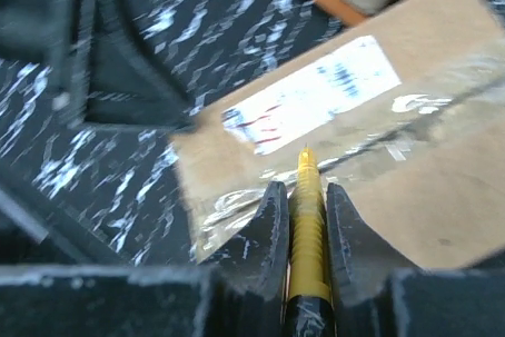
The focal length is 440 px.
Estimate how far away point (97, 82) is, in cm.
29.2
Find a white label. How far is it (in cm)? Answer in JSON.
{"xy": [353, 75], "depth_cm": 31.9}
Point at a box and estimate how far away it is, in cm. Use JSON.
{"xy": [452, 147], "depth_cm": 28.2}
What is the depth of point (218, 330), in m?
0.044
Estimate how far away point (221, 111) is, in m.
0.337
